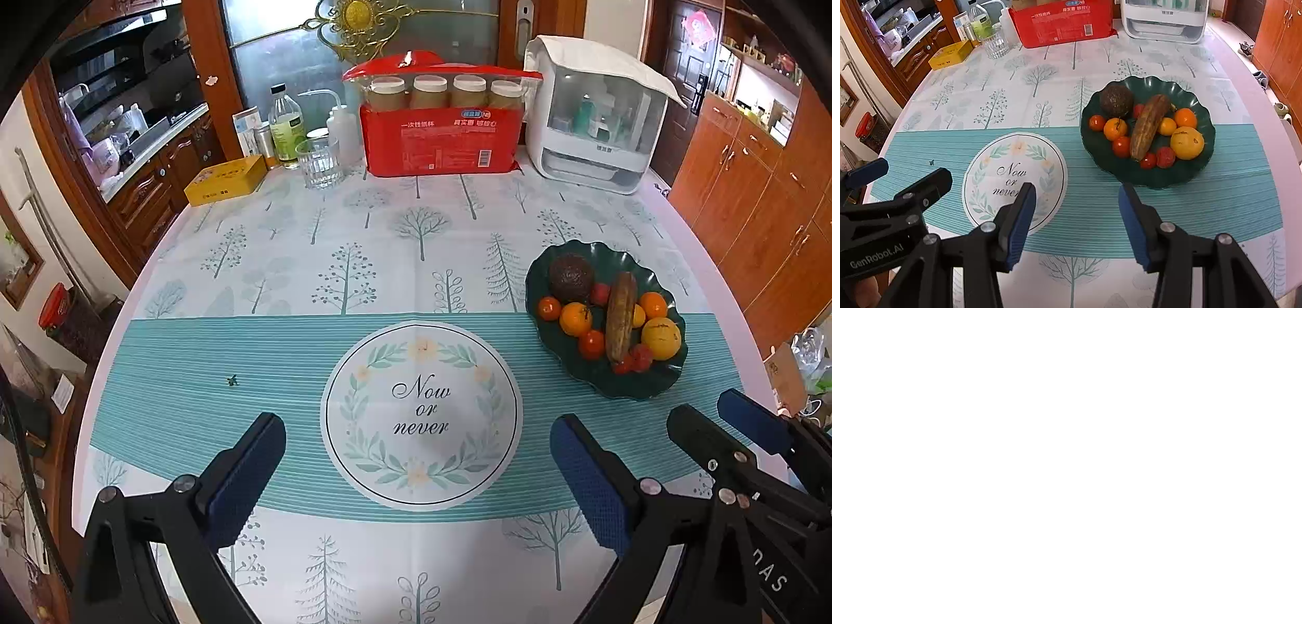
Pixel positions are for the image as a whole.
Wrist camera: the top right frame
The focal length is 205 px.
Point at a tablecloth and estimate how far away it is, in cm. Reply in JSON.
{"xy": [1210, 198], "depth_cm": 26.2}
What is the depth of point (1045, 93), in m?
0.46
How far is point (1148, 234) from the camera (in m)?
0.07
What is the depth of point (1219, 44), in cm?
50.8
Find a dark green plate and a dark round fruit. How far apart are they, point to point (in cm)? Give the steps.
Dark green plate: at (1203, 158), depth: about 27.8 cm
Dark round fruit: at (1116, 101), depth: about 33.5 cm
Offset across the image: about 16.3 cm
Depth offset = 33.5 - 27.8 = 5.7 cm
Distance = sqrt(offset across the image^2 + depth offset^2) = sqrt(16.3^2 + 5.7^2) = 17.3 cm
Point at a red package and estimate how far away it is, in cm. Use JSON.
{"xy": [1066, 20], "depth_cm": 51.4}
